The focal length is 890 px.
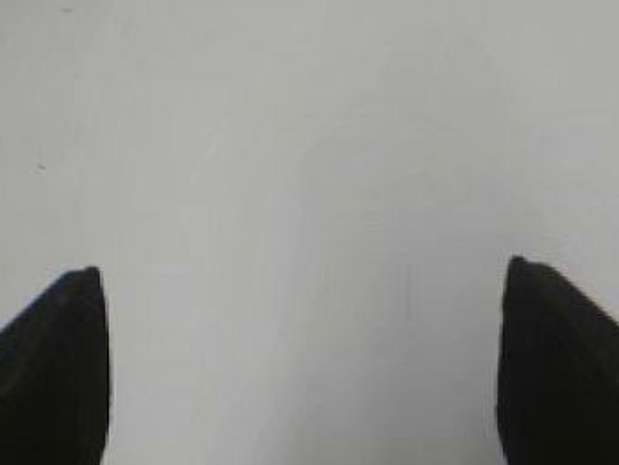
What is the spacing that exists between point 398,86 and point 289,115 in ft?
0.176

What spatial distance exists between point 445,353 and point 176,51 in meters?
0.199

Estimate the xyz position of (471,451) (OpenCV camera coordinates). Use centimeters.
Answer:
(5.9, 7.9, 33.5)

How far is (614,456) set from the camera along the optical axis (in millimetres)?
86

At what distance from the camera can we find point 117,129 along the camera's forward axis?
0.414m

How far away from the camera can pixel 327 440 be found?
33.9 cm

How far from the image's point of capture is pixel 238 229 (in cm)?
38.5

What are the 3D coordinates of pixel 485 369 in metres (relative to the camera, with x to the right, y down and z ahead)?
(0.067, 0.052, 0.349)

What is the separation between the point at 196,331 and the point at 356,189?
0.302ft

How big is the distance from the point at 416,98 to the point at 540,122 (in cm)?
5.7

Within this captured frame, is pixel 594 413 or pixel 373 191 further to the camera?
pixel 373 191

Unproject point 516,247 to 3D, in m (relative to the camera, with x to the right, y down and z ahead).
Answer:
(0.086, 0.006, 0.373)

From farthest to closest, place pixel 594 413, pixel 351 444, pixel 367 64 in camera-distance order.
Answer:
1. pixel 367 64
2. pixel 351 444
3. pixel 594 413

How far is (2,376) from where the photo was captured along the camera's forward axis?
91 mm

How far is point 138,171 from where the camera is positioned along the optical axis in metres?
0.402

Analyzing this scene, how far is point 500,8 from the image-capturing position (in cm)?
43.7

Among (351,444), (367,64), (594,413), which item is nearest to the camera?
(594,413)

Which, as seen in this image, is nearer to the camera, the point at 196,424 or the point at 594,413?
the point at 594,413

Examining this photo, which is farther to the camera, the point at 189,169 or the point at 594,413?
the point at 189,169

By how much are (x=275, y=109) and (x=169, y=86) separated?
5.4 cm

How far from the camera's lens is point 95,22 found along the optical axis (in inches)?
17.65

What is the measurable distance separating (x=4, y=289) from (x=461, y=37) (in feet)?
0.788

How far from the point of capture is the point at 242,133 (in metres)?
0.409
